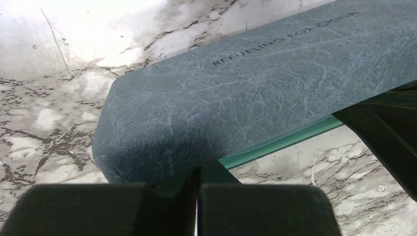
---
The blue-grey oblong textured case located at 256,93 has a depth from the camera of 2.7 inches.
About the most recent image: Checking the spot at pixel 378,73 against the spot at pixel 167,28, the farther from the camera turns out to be the spot at pixel 167,28.
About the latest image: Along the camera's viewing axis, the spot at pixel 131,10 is 4.7 inches out.
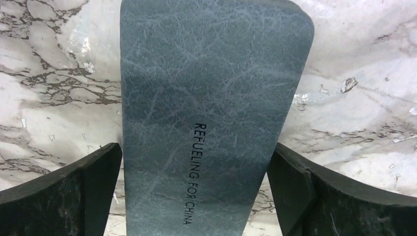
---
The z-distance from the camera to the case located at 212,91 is 3.7 inches.
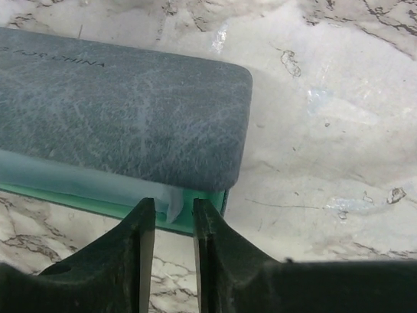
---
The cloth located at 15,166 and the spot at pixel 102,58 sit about 3.8 inches from each other.
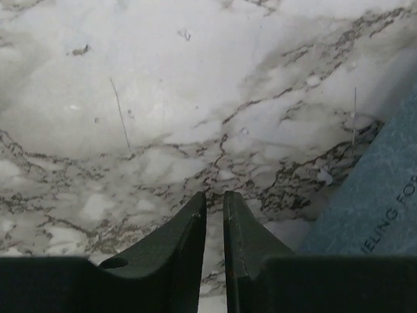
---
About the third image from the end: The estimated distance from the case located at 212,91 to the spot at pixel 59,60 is 3.4 inches.
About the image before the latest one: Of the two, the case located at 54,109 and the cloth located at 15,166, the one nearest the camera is the case.
